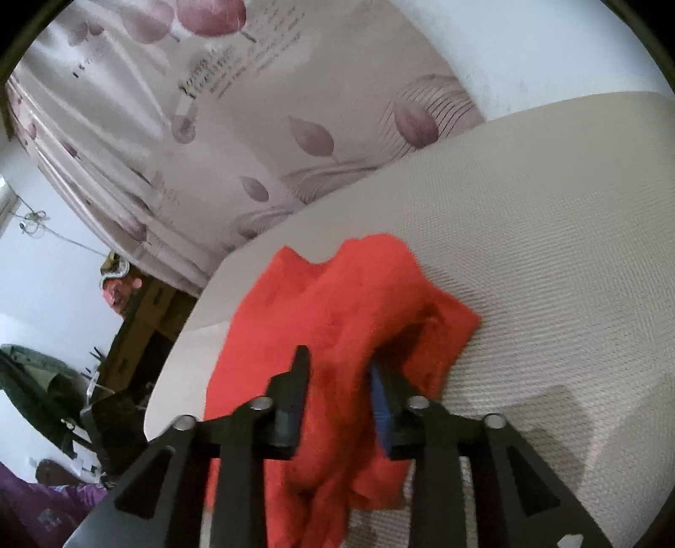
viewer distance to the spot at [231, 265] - 0.673 meters
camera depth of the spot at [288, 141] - 0.367 meters
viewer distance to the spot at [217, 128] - 0.395 meters
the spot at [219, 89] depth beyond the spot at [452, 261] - 0.096 meters
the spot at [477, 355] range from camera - 0.126 meters
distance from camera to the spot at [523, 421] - 0.086 meters
